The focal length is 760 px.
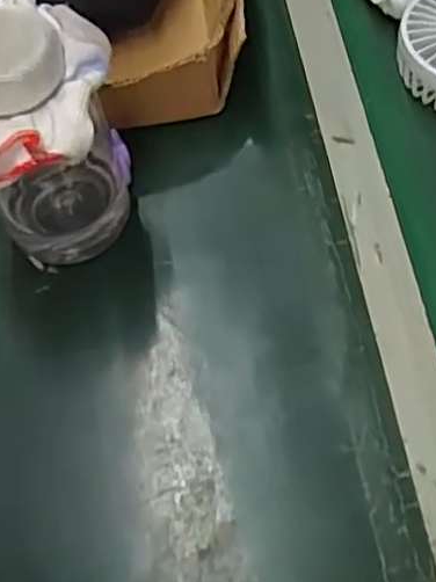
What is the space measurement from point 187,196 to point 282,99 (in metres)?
0.082

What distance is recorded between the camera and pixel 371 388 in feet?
1.247

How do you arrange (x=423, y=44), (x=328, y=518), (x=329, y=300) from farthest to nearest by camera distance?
1. (x=423, y=44)
2. (x=329, y=300)
3. (x=328, y=518)

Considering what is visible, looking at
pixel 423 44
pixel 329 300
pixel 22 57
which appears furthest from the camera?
pixel 423 44

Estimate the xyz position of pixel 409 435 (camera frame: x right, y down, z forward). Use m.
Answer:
(0.095, 0.070, 0.379)

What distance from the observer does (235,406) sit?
38.5 cm

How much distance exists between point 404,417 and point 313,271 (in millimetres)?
87

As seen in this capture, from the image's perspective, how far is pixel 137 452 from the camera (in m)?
0.379

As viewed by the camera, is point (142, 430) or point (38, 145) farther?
point (142, 430)

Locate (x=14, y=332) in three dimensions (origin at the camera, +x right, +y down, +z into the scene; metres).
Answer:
(-0.100, 0.018, 0.403)

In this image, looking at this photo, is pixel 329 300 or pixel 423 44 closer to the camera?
pixel 329 300

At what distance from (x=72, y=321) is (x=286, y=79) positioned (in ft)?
0.612

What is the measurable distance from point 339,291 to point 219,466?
10.4 centimetres

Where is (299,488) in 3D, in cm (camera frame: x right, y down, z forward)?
(3.9, 8.9, 36.8)

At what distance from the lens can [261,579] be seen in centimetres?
35.3

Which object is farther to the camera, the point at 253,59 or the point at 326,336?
the point at 253,59

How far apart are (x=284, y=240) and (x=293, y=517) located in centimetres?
13.8

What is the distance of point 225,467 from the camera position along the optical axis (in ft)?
1.231

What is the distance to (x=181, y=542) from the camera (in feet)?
1.195

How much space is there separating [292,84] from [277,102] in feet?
0.048

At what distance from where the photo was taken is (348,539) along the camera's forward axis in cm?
35.6

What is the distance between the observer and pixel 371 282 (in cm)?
40.7

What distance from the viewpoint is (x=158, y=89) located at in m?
0.400
